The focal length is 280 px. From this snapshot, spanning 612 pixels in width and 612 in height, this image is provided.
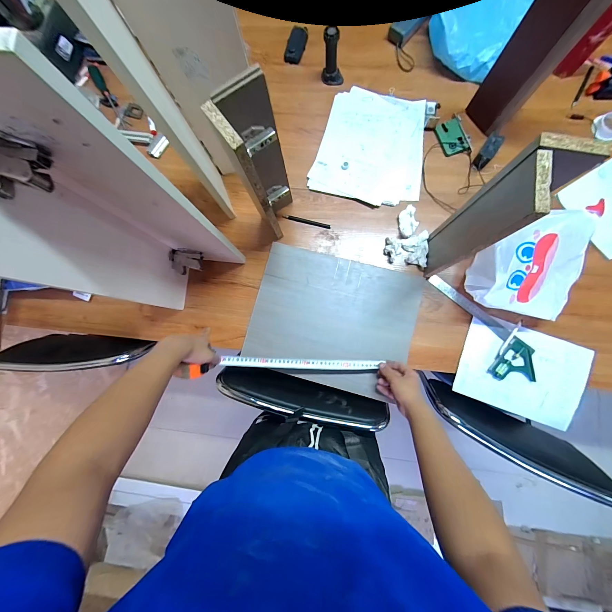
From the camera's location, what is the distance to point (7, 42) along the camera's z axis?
19.3cm

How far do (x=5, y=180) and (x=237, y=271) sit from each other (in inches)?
19.04

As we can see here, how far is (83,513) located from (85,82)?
1.14 meters

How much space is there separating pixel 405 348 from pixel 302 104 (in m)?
0.76

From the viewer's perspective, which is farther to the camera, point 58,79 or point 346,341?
point 346,341

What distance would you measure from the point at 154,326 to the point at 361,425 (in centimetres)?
60.5

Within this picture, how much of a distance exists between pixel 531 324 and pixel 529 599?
571 mm

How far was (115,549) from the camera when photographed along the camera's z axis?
4.000ft

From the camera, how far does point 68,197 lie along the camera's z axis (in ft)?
1.37

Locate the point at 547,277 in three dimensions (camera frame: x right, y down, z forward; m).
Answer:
(0.525, -0.062, 0.601)

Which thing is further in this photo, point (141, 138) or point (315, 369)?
point (141, 138)

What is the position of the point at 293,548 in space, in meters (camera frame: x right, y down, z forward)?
(-0.011, 0.216, 0.246)

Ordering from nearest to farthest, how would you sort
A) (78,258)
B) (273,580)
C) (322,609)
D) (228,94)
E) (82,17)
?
(322,609) → (273,580) → (82,17) → (228,94) → (78,258)

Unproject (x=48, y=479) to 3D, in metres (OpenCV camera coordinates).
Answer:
(-0.260, 0.175, 0.279)

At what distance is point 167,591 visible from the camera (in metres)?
0.22

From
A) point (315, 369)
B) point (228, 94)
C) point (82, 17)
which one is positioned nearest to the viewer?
point (82, 17)

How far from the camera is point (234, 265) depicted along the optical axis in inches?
30.20

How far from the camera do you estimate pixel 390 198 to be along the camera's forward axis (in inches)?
29.43

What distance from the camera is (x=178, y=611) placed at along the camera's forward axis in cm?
19.7

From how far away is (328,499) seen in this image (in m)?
0.32

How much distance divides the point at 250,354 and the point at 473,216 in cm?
56.9

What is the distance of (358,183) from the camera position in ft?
2.47

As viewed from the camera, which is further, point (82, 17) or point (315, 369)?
point (315, 369)
